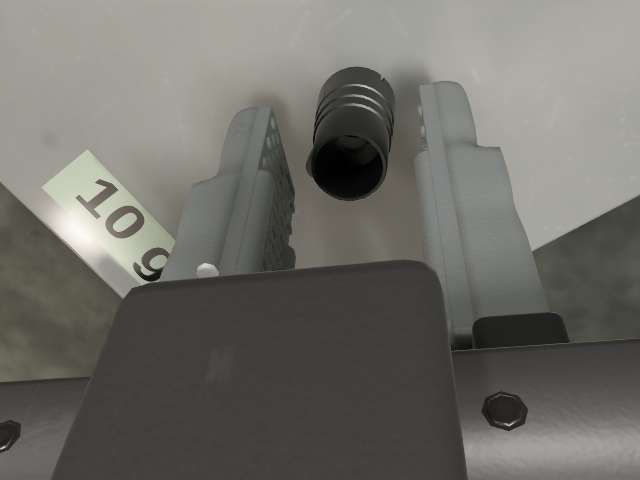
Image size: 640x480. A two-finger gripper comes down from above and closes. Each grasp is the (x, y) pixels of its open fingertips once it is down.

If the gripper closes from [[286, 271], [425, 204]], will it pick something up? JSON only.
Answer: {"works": false, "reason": "misses"}

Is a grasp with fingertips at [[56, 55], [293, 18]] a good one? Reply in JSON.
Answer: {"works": false, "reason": "misses"}

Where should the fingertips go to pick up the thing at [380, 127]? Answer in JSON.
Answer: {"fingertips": [[275, 109], [432, 126]]}

